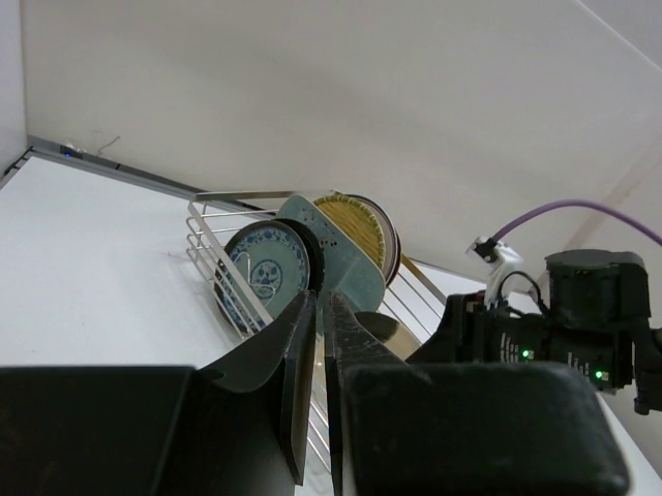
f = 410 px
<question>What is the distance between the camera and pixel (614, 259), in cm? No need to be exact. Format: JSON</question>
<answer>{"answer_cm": 32}</answer>
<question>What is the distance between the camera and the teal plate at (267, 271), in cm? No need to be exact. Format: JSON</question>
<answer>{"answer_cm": 54}</answer>
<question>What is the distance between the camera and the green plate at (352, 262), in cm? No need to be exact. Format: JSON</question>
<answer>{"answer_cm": 53}</answer>
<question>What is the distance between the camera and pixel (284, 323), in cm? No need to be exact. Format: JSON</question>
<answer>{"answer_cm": 11}</answer>
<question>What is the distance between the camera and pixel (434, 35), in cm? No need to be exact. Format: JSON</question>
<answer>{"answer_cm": 66}</answer>
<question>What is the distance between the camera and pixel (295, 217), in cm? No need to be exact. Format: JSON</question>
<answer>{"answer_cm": 58}</answer>
